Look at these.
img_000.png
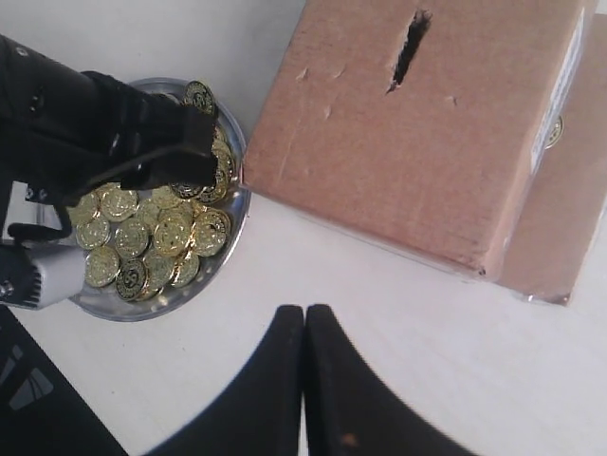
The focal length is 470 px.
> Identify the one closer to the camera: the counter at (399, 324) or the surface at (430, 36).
surface at (430, 36)
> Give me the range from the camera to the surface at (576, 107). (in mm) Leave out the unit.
308
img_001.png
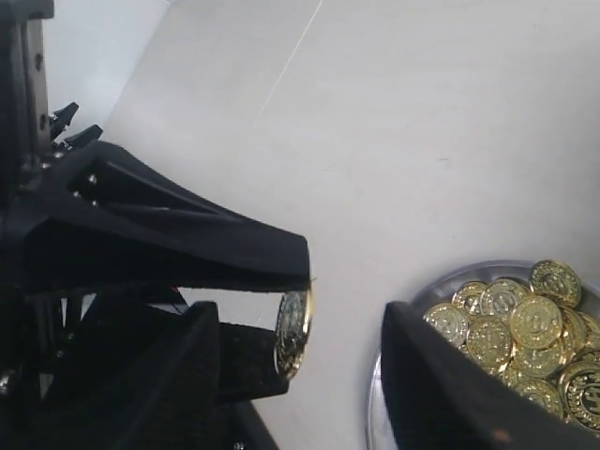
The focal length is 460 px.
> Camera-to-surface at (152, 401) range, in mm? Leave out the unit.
72
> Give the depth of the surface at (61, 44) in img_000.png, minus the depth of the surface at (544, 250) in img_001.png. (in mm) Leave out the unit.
142
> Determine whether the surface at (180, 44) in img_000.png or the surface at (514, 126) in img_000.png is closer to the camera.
surface at (514, 126) in img_000.png
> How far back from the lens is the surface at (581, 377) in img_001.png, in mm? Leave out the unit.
275
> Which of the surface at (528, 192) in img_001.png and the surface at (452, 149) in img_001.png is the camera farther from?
surface at (452, 149) in img_001.png
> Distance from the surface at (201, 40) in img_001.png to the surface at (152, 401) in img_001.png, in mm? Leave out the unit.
1368
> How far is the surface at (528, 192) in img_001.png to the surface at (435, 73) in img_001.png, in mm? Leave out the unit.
200
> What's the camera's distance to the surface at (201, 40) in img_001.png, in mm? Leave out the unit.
1320
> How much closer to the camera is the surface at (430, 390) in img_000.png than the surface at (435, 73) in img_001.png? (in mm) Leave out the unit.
207
